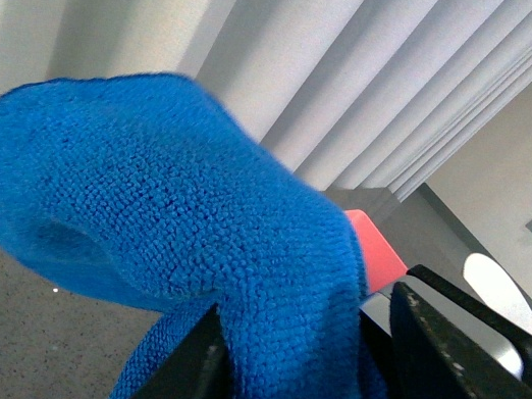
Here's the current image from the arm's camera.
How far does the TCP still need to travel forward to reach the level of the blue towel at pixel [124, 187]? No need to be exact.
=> 1 centimetre
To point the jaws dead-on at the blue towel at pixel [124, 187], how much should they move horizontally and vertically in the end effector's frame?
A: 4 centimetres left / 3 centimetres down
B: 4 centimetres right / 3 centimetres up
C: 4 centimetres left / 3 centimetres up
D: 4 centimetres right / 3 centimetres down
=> C
